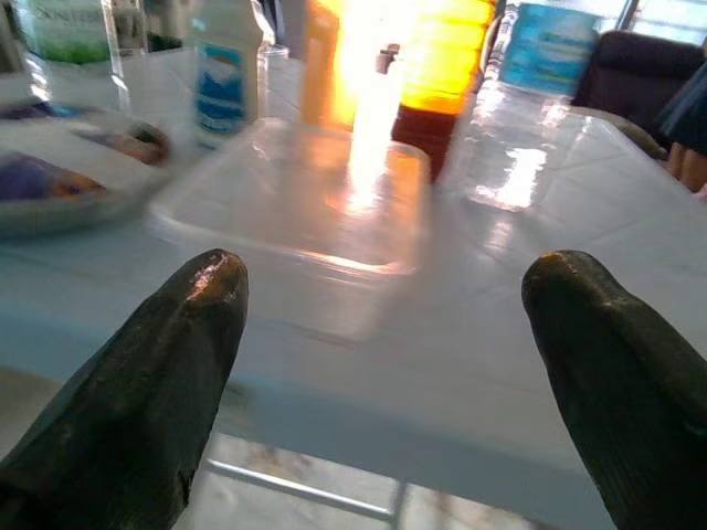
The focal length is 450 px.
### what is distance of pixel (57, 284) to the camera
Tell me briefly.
The z-distance from the camera to pixel (57, 284) is 21.2cm.

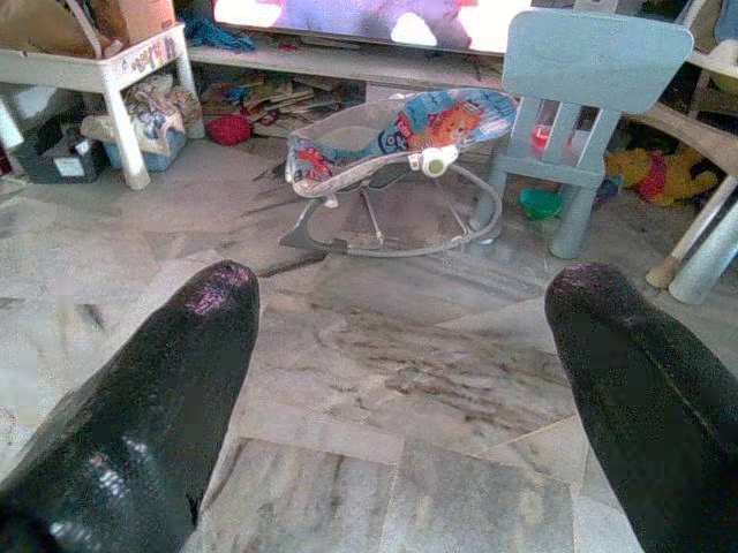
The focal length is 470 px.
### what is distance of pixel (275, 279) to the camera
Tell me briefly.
The z-distance from the camera to pixel (275, 279) is 122.7cm.

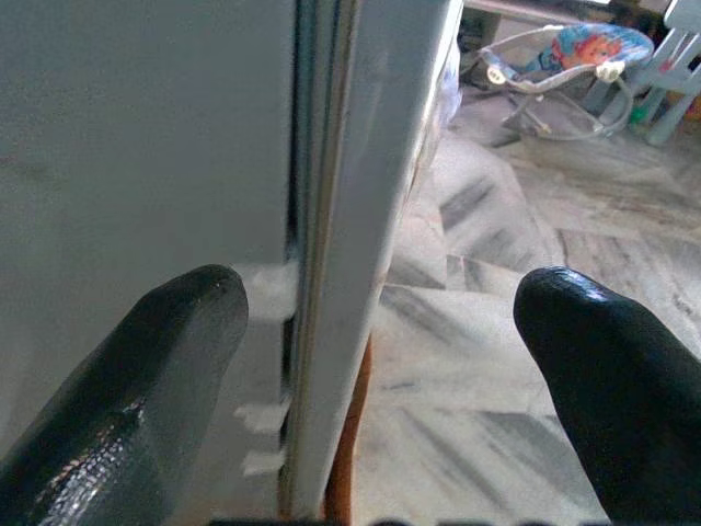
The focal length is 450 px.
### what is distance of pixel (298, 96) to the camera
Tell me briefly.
The z-distance from the camera to pixel (298, 96) is 11.5cm.

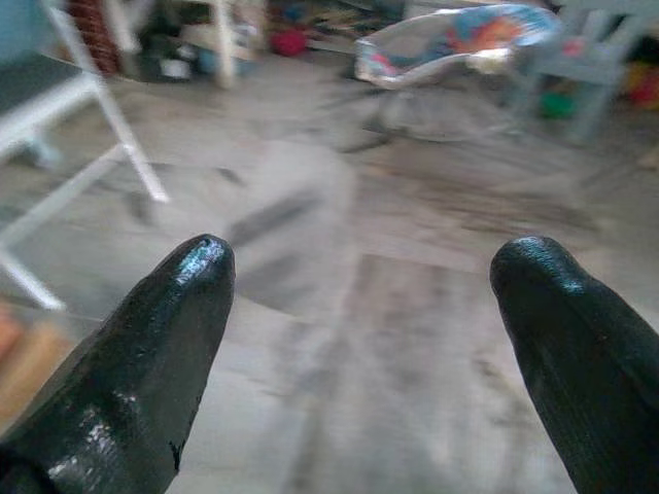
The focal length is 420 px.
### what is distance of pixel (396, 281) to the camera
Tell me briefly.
The z-distance from the camera to pixel (396, 281) is 104.4cm.

